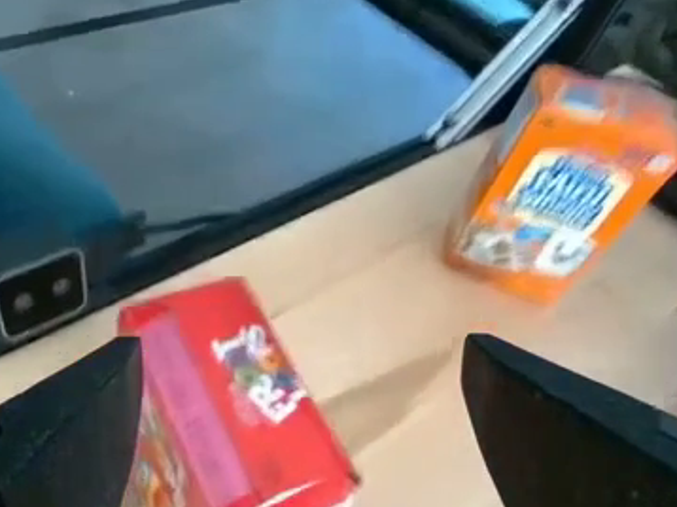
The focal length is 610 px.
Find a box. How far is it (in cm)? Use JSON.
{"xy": [587, 152], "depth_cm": 30.4}
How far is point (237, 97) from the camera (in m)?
1.871
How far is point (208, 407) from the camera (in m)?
0.157
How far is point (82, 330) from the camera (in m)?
0.310
